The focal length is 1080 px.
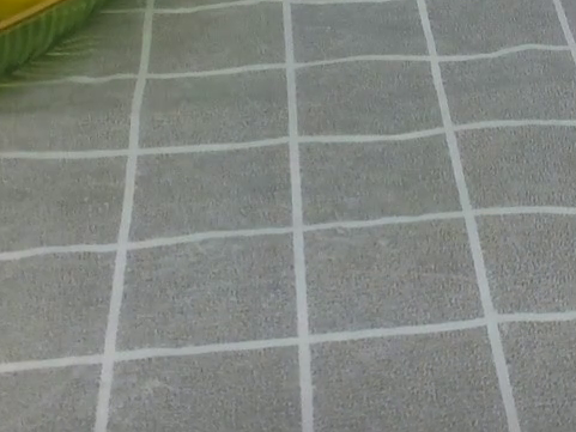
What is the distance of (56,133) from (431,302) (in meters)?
0.13

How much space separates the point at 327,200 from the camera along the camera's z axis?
31.2 centimetres

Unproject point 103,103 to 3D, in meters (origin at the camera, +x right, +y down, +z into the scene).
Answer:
(-0.057, -0.035, 0.349)

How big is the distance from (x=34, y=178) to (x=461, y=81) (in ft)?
0.44

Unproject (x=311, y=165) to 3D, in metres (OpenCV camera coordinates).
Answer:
(0.007, -0.015, 0.323)

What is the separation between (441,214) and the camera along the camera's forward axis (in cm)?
30.4

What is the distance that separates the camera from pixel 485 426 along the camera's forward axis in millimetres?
252

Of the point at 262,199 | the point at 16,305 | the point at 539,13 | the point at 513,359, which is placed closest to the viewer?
the point at 513,359

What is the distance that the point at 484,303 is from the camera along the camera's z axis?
0.28 meters

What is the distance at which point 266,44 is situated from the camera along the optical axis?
1.209 ft

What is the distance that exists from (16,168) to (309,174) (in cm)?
8.6

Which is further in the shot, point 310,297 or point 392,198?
point 392,198

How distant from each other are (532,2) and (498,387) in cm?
17.1

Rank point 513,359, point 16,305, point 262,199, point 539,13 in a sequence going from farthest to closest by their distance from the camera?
1. point 539,13
2. point 262,199
3. point 16,305
4. point 513,359

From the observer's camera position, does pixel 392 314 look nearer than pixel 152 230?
Yes

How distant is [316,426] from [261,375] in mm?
21

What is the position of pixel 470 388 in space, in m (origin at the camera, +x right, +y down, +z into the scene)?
(0.044, 0.042, 0.260)

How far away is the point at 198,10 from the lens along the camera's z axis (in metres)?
0.39

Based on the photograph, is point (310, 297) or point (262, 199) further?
point (262, 199)

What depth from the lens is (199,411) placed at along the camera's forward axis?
0.26 meters

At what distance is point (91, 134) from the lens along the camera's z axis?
0.34m

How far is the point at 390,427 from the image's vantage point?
25.4cm

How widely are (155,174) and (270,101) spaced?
0.05 m
